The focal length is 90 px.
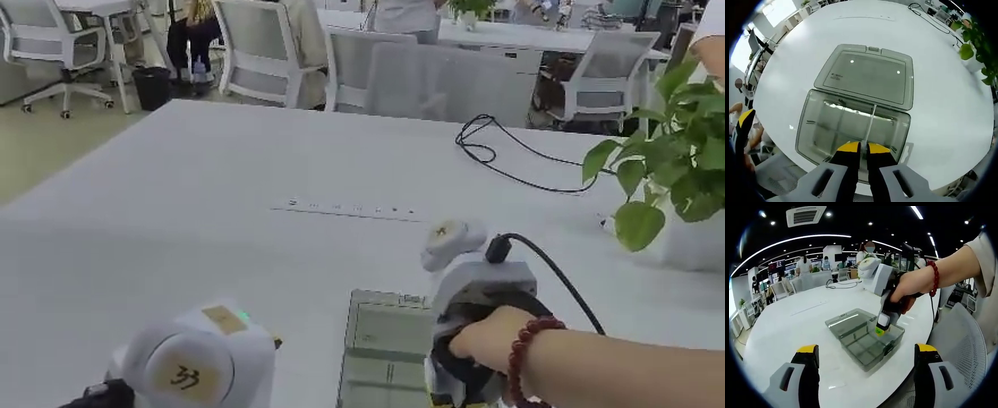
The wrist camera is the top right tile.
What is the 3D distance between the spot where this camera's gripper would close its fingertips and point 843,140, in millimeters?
48

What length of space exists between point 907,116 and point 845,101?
99 mm

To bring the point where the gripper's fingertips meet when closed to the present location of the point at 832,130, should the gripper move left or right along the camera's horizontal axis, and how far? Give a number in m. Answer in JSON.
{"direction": "left", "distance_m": 0.063}

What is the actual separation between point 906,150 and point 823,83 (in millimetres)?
169

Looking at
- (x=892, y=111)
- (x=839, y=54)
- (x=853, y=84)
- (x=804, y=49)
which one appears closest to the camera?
(x=892, y=111)

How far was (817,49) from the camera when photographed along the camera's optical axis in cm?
21.4

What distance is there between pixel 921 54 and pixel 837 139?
0.296 m

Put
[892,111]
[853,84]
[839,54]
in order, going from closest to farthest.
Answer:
[892,111] → [853,84] → [839,54]

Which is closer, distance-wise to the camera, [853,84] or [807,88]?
[853,84]

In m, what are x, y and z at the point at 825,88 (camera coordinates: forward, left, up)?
(0.138, 0.064, 0.024)

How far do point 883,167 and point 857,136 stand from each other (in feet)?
0.315

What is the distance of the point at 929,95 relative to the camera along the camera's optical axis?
0.158 m

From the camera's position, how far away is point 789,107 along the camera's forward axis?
176mm

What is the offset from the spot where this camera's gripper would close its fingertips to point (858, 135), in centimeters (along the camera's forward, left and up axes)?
(2.5, 1.3, 0.4)

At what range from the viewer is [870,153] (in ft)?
0.266

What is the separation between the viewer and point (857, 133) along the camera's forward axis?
15.1 cm

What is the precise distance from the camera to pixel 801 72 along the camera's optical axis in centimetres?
19.7

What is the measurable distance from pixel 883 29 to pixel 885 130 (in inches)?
11.98

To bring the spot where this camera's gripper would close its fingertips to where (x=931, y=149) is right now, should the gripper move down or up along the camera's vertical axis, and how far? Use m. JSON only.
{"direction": "down", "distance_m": 0.038}

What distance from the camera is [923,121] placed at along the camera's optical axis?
0.483 feet

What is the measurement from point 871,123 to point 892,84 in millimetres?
77

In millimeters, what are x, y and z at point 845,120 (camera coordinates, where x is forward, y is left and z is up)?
(158, 34, -32)

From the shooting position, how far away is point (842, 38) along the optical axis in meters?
0.215

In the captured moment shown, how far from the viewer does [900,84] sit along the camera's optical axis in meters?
0.139

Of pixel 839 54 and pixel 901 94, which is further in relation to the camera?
pixel 839 54

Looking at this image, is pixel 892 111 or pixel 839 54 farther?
pixel 839 54

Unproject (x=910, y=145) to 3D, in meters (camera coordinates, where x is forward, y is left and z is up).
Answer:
(0.103, -0.066, -0.060)
